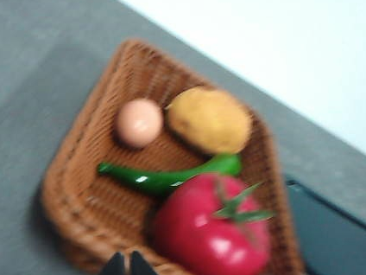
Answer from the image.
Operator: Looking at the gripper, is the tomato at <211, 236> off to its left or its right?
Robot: Relative to the end effector, the tomato at <211, 236> falls on the right.
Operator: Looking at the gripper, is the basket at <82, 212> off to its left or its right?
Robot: Relative to the end effector, the basket at <82, 212> falls on the left.
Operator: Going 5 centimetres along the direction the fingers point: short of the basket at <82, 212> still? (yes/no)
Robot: Yes.
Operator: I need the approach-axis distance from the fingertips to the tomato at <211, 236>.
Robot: For the fingertips to be even with the tomato at <211, 236>, the arm must advance 4.4 inches.
